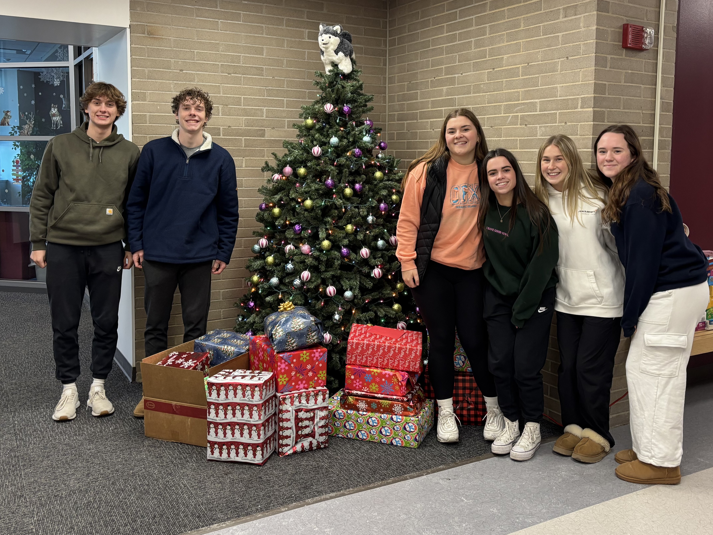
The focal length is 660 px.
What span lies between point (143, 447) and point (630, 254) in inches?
96.7

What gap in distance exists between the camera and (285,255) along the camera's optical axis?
12.8ft

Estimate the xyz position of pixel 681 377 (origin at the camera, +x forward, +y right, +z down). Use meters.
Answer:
(2.83, 1.41, 0.48)

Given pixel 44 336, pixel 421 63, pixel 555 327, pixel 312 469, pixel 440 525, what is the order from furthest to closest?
1. pixel 44 336
2. pixel 421 63
3. pixel 555 327
4. pixel 312 469
5. pixel 440 525

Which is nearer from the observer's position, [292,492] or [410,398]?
[292,492]

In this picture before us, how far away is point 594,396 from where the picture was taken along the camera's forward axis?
10.2 feet

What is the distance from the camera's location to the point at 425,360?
3725 millimetres

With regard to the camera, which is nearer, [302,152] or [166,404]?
[166,404]

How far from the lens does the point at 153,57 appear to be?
162 inches

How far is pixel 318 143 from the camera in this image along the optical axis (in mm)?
3873

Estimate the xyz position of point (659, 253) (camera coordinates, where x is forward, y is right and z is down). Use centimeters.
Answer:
(278, 129, -6)

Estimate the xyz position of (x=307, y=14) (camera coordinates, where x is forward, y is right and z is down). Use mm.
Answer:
(4582, -343, -1756)

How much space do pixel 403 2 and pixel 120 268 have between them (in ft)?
8.93

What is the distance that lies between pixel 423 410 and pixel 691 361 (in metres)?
2.15

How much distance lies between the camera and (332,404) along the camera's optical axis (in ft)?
11.2

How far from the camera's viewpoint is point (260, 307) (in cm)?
408

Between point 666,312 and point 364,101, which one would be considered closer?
point 666,312

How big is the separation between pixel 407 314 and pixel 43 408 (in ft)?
7.13

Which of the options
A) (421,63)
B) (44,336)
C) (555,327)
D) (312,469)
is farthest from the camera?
(44,336)

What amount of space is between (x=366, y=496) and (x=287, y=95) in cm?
285

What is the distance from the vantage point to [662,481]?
9.41 ft

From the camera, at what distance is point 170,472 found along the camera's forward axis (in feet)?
9.84

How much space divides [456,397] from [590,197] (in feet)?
4.23
